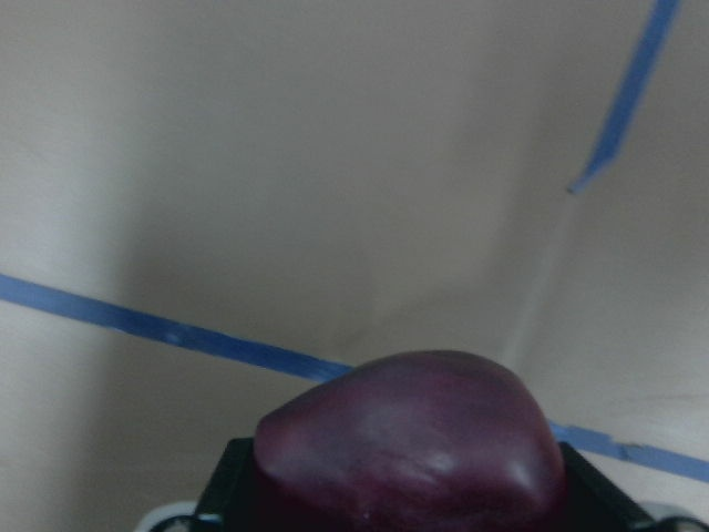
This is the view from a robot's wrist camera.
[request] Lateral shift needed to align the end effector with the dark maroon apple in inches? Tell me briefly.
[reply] Estimate: 0.2 inches to the right.
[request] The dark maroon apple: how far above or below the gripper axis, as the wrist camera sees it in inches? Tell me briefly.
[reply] Move 0.6 inches up.
